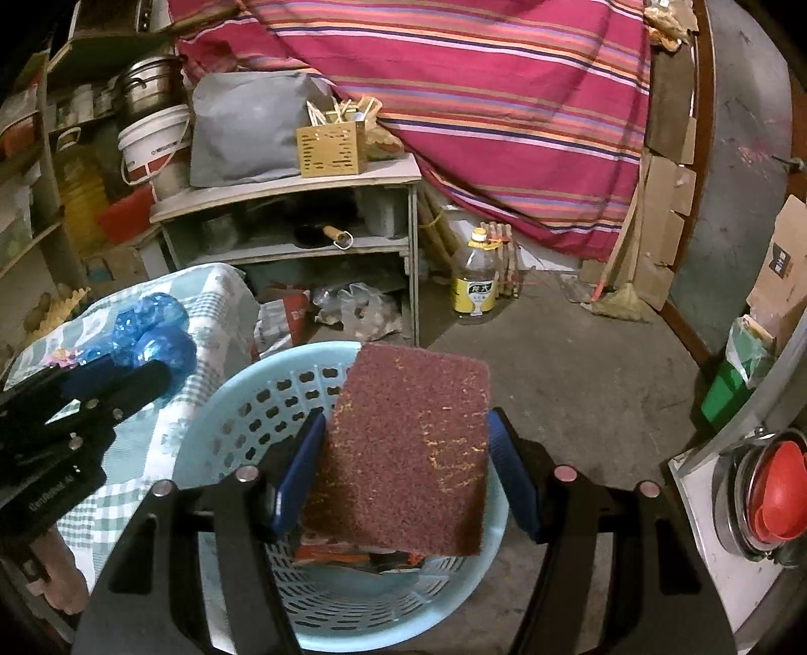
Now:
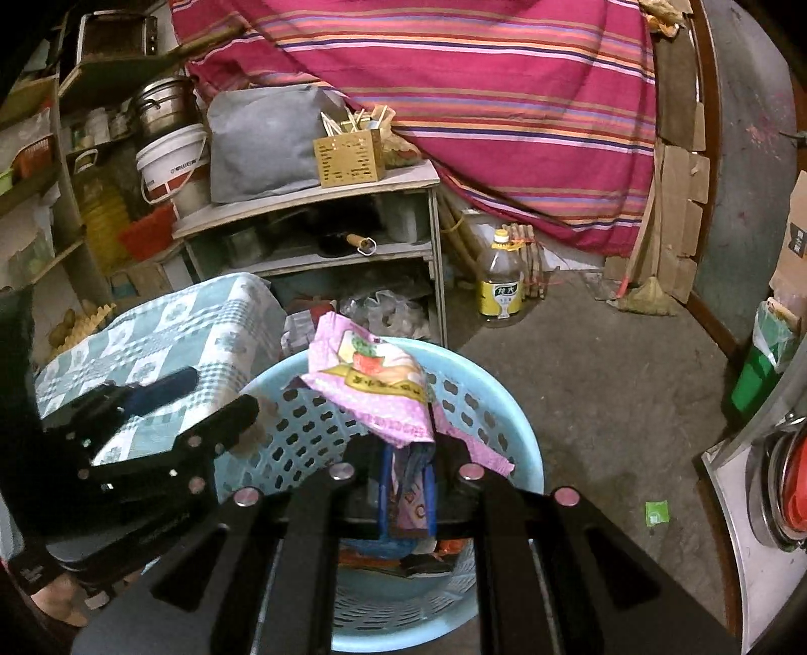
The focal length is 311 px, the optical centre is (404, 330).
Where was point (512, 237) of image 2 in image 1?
[490, 236]
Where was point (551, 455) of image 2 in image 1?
hidden
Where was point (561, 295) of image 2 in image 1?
[536, 295]
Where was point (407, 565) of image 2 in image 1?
[377, 561]
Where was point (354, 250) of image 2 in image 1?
[330, 242]
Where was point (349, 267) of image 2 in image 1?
[324, 258]
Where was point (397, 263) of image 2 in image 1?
[373, 256]
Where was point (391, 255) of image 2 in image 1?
[367, 249]
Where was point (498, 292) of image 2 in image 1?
[472, 290]
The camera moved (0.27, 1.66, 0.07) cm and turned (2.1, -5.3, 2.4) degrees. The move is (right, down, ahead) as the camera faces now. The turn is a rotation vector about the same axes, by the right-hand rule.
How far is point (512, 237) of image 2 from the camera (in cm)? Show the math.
In image 1: (490, 236)
Lens distortion: too large to triangulate
Depth ≈ 96.0 cm
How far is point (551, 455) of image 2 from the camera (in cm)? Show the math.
In image 1: hidden, so can't triangulate
Depth ≈ 68.3 cm
